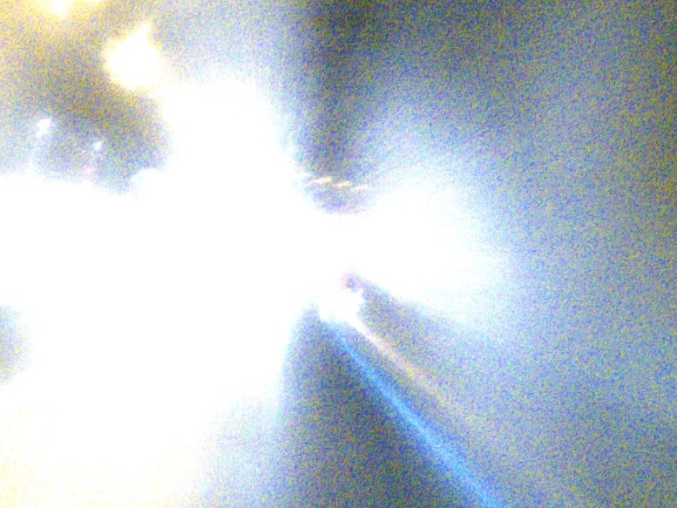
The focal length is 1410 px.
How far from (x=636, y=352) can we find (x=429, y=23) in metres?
10.3

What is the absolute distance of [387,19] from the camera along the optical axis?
2376 cm

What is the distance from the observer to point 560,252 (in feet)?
46.7

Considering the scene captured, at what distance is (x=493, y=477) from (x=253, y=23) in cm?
1795

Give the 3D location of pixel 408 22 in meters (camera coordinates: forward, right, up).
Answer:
(22.54, 1.10, 3.53)

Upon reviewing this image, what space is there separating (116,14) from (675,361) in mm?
15879

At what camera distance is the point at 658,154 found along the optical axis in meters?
11.0

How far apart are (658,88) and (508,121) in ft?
18.5

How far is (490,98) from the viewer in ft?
58.9

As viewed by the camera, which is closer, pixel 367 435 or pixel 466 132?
pixel 367 435

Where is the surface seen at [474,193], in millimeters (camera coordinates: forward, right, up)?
(19958, 1901, 825)

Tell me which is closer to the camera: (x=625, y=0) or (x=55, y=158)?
(x=625, y=0)

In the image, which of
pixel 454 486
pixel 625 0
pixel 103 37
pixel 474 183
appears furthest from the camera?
pixel 103 37

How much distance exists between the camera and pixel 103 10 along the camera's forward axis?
942 inches

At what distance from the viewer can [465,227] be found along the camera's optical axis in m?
20.5

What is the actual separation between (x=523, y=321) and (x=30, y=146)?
2835 cm

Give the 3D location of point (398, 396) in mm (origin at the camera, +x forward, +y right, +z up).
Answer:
(13013, 546, -1249)

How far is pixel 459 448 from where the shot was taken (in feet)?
33.2

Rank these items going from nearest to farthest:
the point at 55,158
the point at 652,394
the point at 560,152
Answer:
the point at 652,394 < the point at 560,152 < the point at 55,158

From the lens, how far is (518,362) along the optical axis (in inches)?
577

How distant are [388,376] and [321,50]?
1575 centimetres

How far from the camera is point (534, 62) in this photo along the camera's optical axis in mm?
15178

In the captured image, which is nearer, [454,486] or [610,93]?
[454,486]
